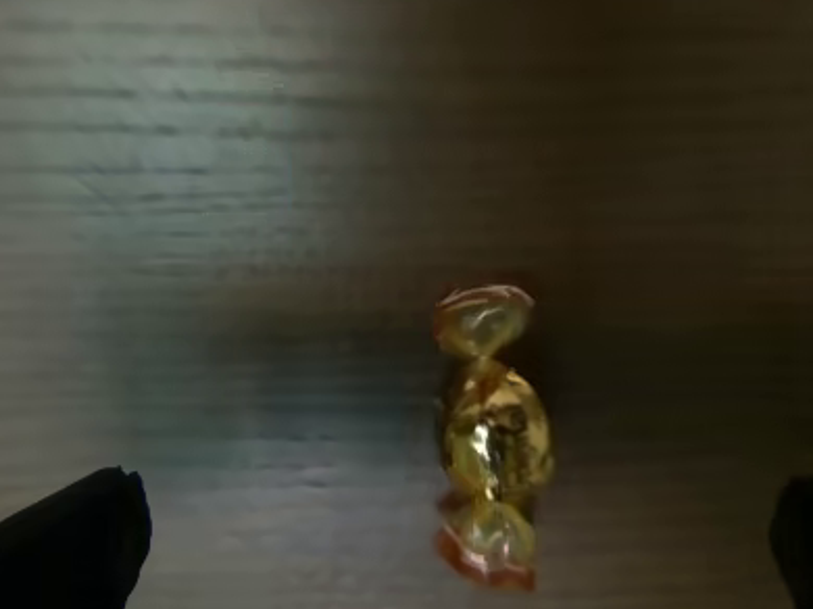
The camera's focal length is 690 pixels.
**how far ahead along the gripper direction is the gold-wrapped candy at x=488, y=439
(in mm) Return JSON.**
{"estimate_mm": 15}

